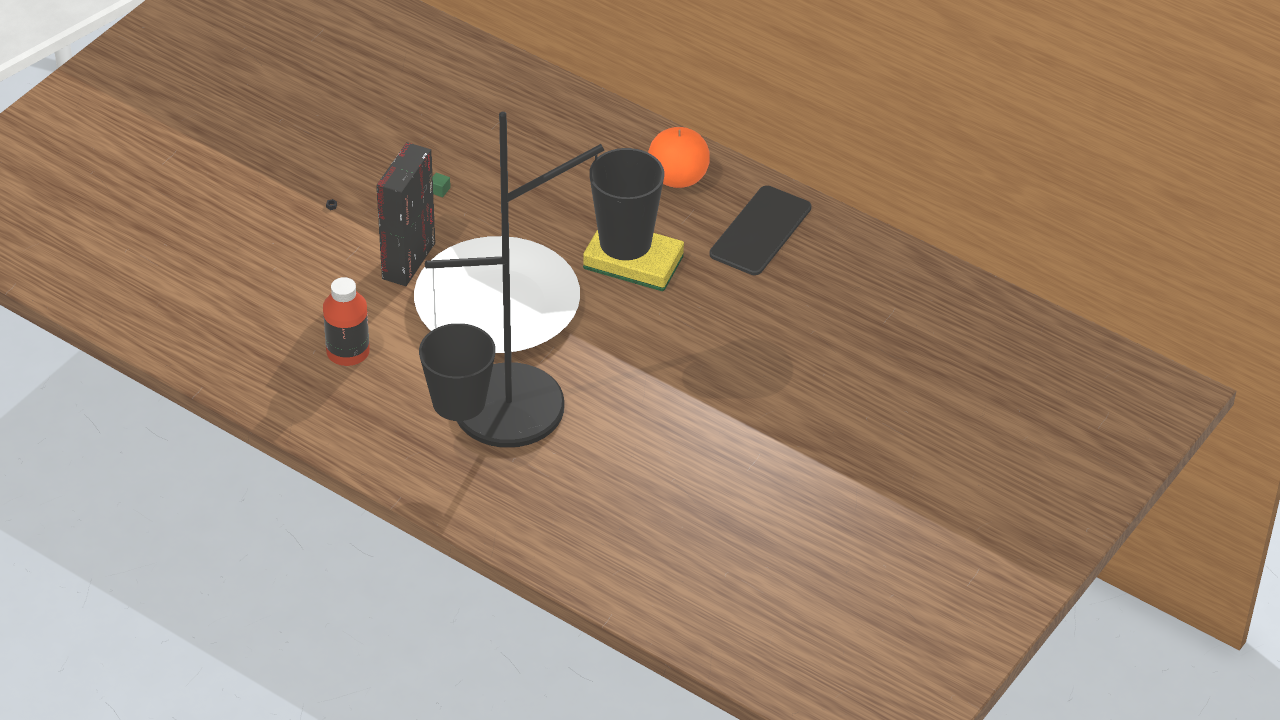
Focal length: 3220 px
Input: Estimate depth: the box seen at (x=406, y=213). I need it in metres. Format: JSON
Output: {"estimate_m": 4.01}
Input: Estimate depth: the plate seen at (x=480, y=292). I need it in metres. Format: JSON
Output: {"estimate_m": 4.07}
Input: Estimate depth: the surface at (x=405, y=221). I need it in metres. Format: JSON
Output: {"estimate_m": 4.01}
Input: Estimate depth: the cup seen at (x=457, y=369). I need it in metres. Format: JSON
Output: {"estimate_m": 3.84}
